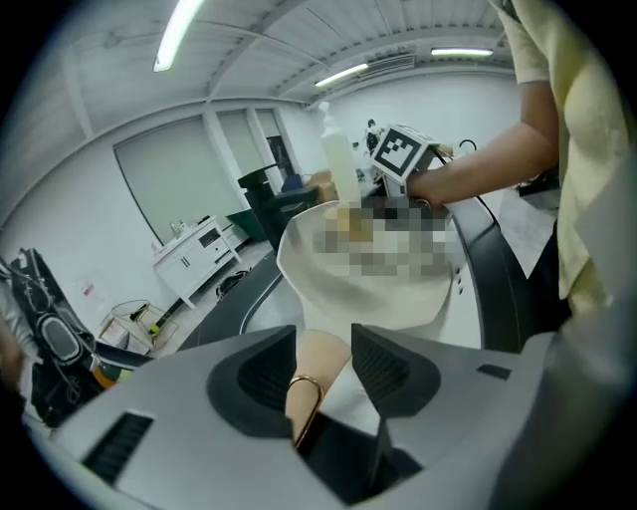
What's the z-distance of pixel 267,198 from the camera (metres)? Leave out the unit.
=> 0.267
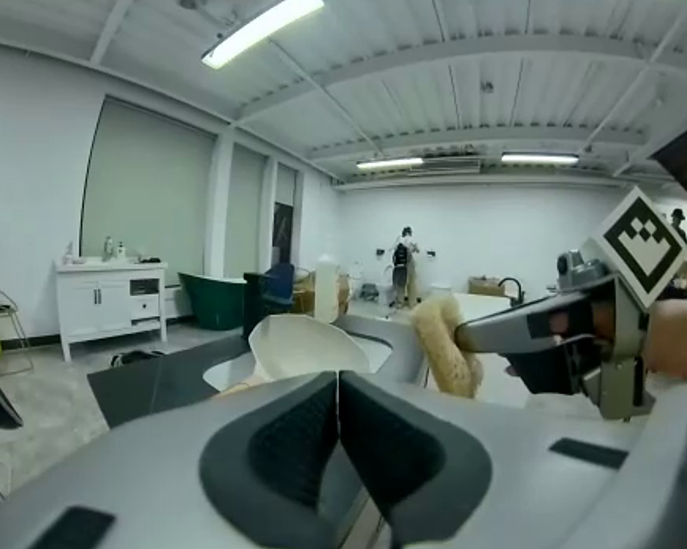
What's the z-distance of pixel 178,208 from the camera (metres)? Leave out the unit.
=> 2.616
